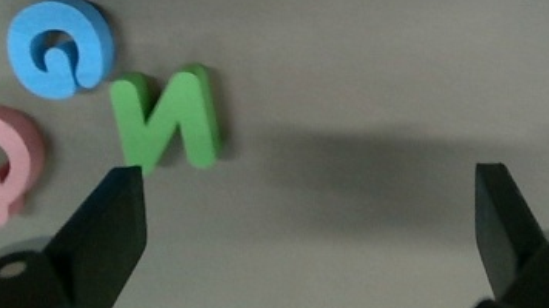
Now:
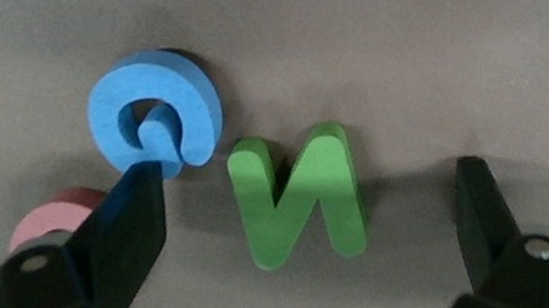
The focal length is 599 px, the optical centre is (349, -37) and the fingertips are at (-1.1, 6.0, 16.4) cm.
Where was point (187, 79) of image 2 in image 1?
[87, 18]
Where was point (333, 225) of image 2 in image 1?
[189, 142]
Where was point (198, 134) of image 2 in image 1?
[89, 62]
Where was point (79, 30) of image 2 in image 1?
out of view
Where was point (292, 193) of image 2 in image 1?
[159, 116]
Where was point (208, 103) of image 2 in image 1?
[101, 39]
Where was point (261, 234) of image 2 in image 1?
[134, 145]
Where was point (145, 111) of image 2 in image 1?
[52, 41]
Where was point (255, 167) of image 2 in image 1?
[131, 94]
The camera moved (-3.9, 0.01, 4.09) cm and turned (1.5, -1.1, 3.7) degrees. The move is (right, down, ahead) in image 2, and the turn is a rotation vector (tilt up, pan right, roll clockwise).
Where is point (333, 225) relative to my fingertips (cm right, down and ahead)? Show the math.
In image 1: (189, 142)
Lens distortion: small
Corrected for the turn = (189, 142) rotated by (-1.5, 1.1, -3.7) degrees = (212, 168)
Disparity in x = 212 − 333 = -121 px
Pixels from centre = 212 − 349 = -137 px
Depth = (focal length × move right − pixels from centre × move ahead) ÷ disparity = (599 × (-3.9) − (-137) × 4.09) ÷ (-121) = (-2336.1 − (-560.33)) ÷ (-121) = -1775.77 ÷ (-121) = 14.7 cm
Right of the camera = (x − centre x) × depth ÷ focal length = (333 − 349) × 14.7 ÷ 599 = -0.4 cm
Down from the camera = (y − centre y) × depth ÷ focal length = (225 − (-37)) × 14.7 ÷ 599 = 6.4 cm
From the fingertips = (right, down, depth) − fingertips = (-0.4, 6.4, 14.7) − (-1.1, 6.0, 16.4) = (0.7, 0.4, -1.7) cm
If I closed now, would that point be between the fingertips? yes
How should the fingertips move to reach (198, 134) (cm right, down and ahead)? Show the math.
In image 1: (89, 62)
Lens distortion: small
Corrected for the turn = (89, 62) rotated by (-1.5, 1.1, -3.7) degrees = (109, 94)
Disparity in x = 109 − 198 = -89 px
Pixels from centre = 109 − 349 = -240 px
Depth = (focal length × move right − pixels from centre × move ahead) ÷ disparity = (599 × (-3.9) − (-240) × 4.09) ÷ (-89) = (-2336.1 − (-981.6)) ÷ (-89) = -1354.5 ÷ (-89) = 15.2 cm
Right of the camera = (x − centre x) × depth ÷ focal length = (198 − 349) × 15.2 ÷ 599 = -3.8 cm
Down from the camera = (y − centre y) × depth ÷ focal length = (134 − (-37)) × 15.2 ÷ 599 = 4.3 cm
From the fingertips = (right, down, depth) − fingertips = (-3.8, 4.3, 15.2) − (-1.1, 6.0, 16.4) = (-2.7, -1.7, -1.2) cm
If I closed now, would that point be between the fingertips? maybe
